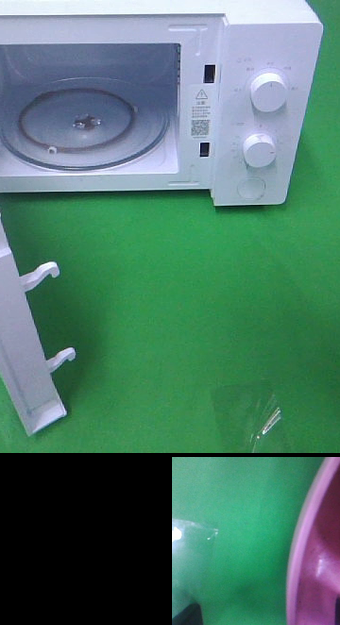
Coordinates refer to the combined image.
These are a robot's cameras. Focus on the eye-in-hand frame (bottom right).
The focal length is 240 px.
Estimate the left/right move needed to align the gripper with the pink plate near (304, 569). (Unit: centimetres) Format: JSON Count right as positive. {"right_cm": 1.7}
